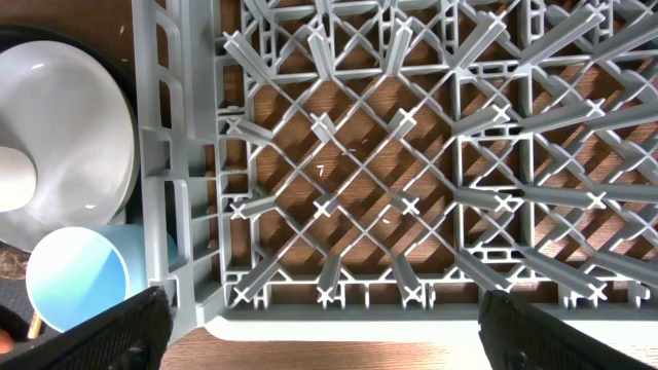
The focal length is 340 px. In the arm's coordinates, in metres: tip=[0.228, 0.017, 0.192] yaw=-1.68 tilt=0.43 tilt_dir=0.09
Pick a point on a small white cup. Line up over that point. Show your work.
Small white cup: pixel (16, 168)
Where the gripper would land: (347, 221)
Gap right in the picture ≈ -0.315 m
Gap up in the picture ≈ 0.045 m
Picture right, in the arm's axes = (cos(yaw), sin(yaw)) = (cos(-1.68), sin(-1.68)) = (-0.109, -0.994)
Picture up, in the arm's axes = (-sin(yaw), cos(yaw)) = (0.994, -0.109)
Move = gap right · picture right + gap up · picture up = -0.315 · (-0.109, -0.994) + 0.045 · (0.994, -0.109) = (0.079, 0.308) m
Goal = tip + move = (0.228, 0.017) + (0.079, 0.308) = (0.307, 0.325) m
Distance to move = √(0.079² + 0.308²) = 0.318 m
Lined up already (within 0.02 m)? 0.318 ≥ 0.02, so no
